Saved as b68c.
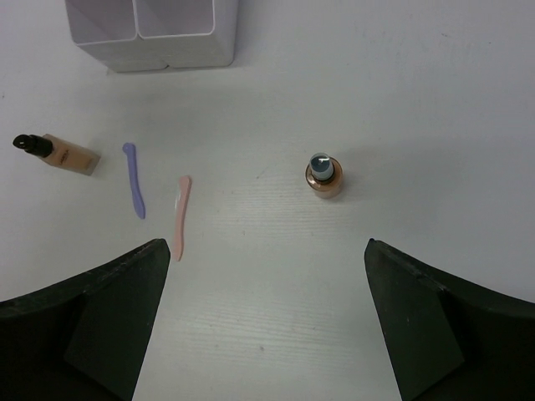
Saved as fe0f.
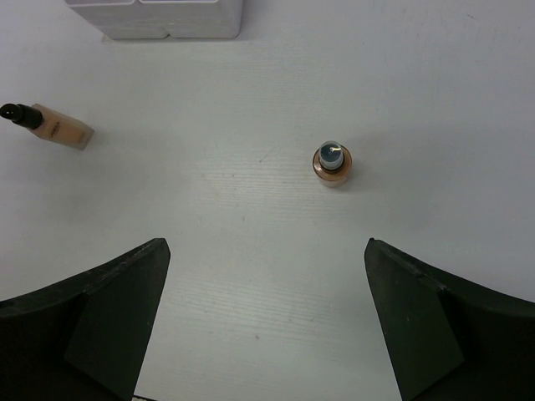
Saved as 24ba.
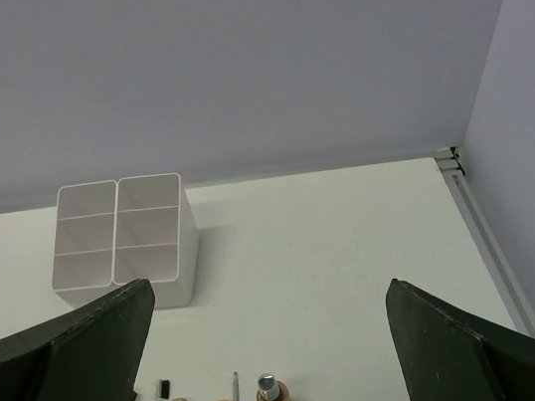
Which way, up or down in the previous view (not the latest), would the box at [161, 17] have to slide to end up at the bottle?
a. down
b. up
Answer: a.
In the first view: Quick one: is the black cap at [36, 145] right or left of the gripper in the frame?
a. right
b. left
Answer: b.
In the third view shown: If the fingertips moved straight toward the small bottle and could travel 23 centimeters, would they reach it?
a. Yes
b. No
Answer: b.
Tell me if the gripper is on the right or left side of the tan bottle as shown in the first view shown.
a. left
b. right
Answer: b.
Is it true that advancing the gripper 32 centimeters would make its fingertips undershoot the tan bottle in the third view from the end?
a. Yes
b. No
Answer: b.
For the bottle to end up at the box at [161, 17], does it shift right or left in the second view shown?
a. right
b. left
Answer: a.
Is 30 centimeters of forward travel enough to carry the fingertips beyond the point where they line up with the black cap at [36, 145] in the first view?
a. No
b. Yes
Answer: b.
